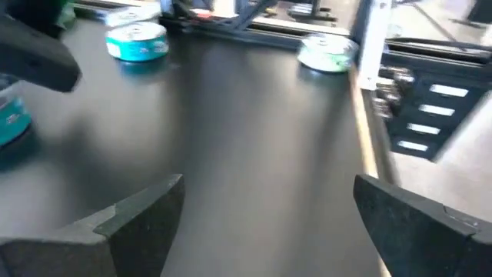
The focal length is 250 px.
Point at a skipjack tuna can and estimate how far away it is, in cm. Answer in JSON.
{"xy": [135, 41], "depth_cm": 35.6}
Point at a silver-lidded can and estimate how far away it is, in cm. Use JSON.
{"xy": [327, 53], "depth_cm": 37.3}
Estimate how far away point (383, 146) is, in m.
0.259
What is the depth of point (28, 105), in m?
0.273
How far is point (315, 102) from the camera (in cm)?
31.5
